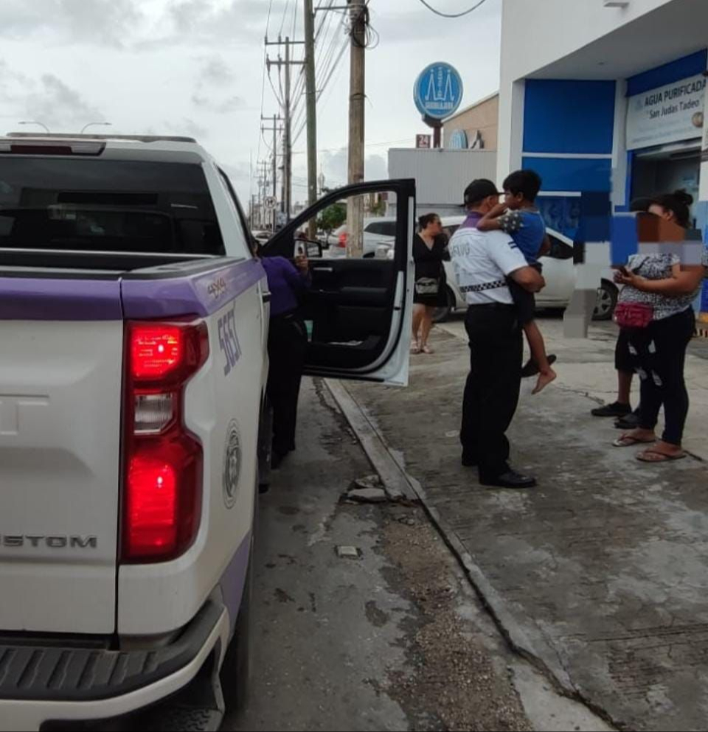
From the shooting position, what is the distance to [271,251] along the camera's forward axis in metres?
5.77

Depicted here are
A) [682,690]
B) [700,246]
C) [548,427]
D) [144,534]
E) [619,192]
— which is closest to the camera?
[144,534]

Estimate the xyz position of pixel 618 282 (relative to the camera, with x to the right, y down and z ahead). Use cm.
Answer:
(173, -55, 544)

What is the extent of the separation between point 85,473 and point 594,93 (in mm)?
15988

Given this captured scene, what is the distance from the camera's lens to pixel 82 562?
193 cm

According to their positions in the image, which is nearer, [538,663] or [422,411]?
[538,663]

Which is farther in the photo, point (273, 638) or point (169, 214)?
point (169, 214)

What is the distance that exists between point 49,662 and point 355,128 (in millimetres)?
15068

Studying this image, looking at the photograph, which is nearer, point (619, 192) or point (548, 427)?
point (548, 427)

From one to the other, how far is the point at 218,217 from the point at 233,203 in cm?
43

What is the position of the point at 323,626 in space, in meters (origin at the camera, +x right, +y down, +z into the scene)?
(-0.13, 1.14, 3.64)

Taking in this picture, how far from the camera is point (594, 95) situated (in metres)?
16.0

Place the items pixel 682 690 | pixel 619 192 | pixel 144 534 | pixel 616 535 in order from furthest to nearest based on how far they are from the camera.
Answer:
pixel 619 192 > pixel 616 535 > pixel 682 690 > pixel 144 534

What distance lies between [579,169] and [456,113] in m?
18.2

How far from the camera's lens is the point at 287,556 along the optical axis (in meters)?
4.41

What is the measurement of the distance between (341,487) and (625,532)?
73.4 inches

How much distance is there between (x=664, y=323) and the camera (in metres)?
5.42

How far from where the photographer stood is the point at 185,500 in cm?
197

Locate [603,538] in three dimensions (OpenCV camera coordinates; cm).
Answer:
(134, 93, 447)

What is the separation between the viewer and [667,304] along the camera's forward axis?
5387 mm

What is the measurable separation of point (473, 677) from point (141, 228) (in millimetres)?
2834

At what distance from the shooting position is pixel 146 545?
194 cm

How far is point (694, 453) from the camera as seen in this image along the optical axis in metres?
5.74
